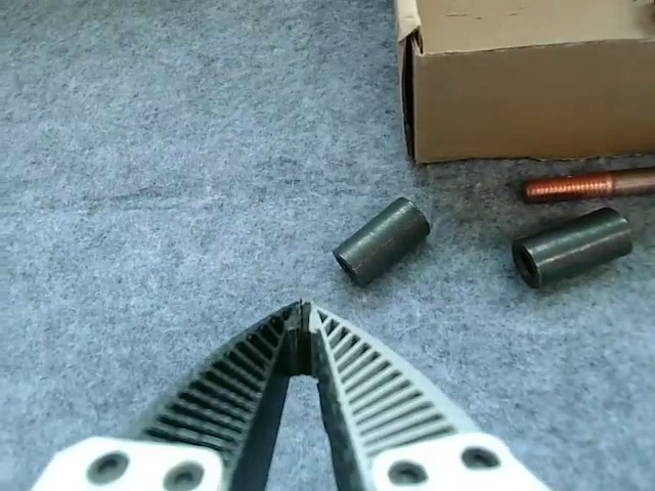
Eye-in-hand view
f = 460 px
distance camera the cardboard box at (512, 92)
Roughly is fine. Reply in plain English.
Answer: The distance from the camera to the cardboard box at (512, 92) is 15 cm.
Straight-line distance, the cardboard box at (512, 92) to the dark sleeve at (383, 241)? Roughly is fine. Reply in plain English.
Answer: Measured in 3D, the distance from the cardboard box at (512, 92) to the dark sleeve at (383, 241) is 6 cm.
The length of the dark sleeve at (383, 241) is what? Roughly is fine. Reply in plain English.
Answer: The span of the dark sleeve at (383, 241) along its longest direction is 3 cm.
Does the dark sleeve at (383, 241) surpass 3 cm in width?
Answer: nope
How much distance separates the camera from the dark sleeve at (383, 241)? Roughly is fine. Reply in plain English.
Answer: The scene depth at the dark sleeve at (383, 241) is 16 cm.
